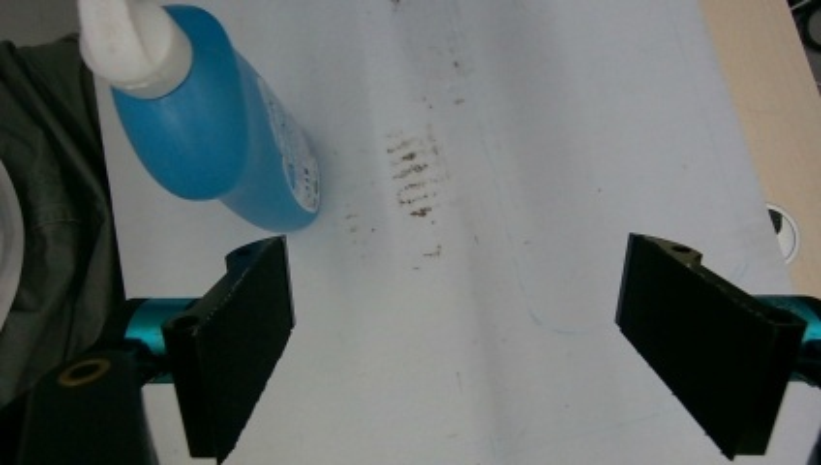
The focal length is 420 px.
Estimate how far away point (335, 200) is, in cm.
33.1
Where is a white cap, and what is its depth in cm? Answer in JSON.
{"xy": [134, 45], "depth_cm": 13.9}
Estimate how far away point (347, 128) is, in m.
0.337
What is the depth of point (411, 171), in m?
0.332
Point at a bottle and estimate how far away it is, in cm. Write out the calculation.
Pixel: (212, 130)
Opposite edges: (137, 153), (250, 68)
Size in the image = sqrt((250 - 137)**2 + (153 - 68)**2) = 141 px
True size ~ 6.1 cm
Depth = focal length * true size / size in the image = 420 * 6.1 / 141 = 18.2 cm
